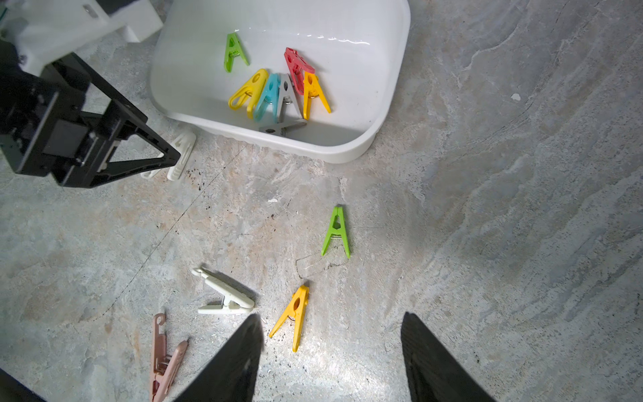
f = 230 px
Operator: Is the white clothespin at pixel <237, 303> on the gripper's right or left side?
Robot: Relative to my fingers, the white clothespin at pixel <237, 303> is on my left.
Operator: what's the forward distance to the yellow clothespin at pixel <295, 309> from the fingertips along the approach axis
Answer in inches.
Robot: Only counting the approach direction, the yellow clothespin at pixel <295, 309> is forward of the fingertip plane by 3.6 inches.
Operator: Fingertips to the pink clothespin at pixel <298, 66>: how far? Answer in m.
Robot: The Euclidean distance from the gripper fingertips to the pink clothespin at pixel <298, 66> is 0.260 meters.
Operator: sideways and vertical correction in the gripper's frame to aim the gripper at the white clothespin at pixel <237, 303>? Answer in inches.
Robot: The alignment correction needed for the white clothespin at pixel <237, 303> in the gripper frame is 3.7 inches left and 4.2 inches down.
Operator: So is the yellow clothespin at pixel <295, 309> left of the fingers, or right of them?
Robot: To center on the yellow clothespin at pixel <295, 309>, the arm must translate left.
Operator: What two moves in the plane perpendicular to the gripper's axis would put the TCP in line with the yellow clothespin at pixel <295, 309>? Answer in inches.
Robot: The alignment correction needed for the yellow clothespin at pixel <295, 309> in the tool frame is 1.3 inches left and 4.0 inches down.
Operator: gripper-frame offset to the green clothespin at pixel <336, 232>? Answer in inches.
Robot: In the end effector's own frame, reaching the green clothespin at pixel <336, 232> takes a move of 0.3 inches right, 1.7 inches down and 5.0 inches forward.
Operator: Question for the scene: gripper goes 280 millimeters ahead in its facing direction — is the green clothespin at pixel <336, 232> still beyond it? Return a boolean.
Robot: False
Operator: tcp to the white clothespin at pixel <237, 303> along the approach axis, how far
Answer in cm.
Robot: The gripper's remaining advance to be level with the white clothespin at pixel <237, 303> is 10.1 centimeters.
